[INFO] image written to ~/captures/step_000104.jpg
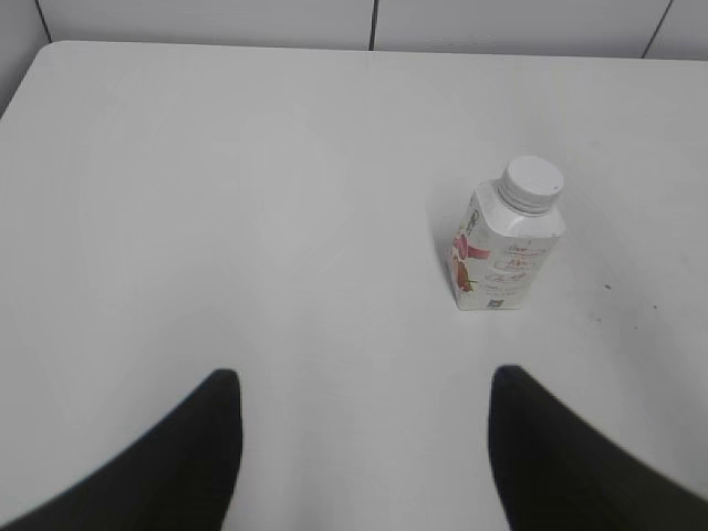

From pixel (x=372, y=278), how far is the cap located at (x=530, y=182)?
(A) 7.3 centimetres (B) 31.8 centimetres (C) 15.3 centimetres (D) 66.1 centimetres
(C)
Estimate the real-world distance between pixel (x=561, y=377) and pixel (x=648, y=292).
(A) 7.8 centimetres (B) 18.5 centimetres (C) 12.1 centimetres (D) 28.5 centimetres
(C)
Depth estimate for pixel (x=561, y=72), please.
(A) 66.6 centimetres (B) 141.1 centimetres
(A)
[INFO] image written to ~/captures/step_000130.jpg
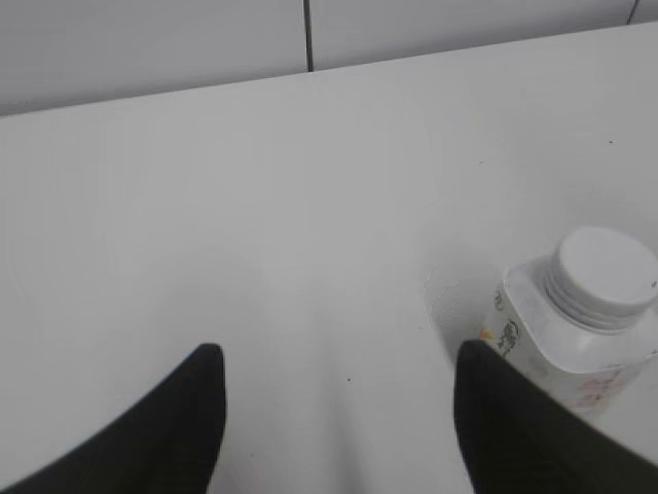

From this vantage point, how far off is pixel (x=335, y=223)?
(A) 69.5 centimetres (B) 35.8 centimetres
(B)
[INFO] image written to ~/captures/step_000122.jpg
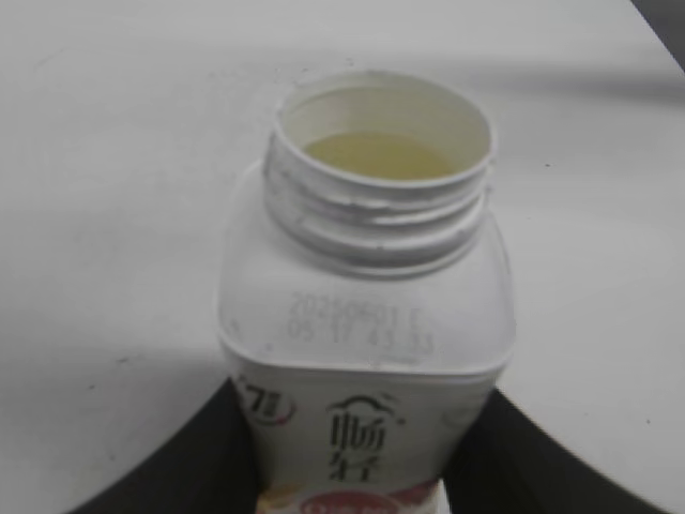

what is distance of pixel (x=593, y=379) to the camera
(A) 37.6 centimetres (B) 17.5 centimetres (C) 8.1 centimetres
(B)
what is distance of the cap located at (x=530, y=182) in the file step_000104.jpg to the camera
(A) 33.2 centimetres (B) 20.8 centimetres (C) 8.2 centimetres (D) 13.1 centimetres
(A)
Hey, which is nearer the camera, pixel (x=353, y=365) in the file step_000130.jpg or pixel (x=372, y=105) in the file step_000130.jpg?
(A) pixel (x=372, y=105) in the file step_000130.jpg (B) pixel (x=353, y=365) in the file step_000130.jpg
(B)
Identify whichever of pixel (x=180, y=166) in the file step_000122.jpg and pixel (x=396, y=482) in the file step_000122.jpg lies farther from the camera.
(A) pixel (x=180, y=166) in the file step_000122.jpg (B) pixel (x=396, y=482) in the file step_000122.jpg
(A)
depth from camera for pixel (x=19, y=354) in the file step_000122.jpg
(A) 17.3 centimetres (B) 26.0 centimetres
(A)
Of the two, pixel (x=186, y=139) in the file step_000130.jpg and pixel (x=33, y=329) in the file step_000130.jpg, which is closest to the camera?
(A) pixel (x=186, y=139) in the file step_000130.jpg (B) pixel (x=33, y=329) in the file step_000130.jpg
(B)
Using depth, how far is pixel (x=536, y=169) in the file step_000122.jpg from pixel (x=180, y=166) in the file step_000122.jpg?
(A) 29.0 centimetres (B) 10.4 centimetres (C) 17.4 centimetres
(C)
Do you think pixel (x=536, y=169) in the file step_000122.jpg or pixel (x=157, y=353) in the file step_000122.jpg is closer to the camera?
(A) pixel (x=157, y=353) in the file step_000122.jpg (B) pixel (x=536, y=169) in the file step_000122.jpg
(A)
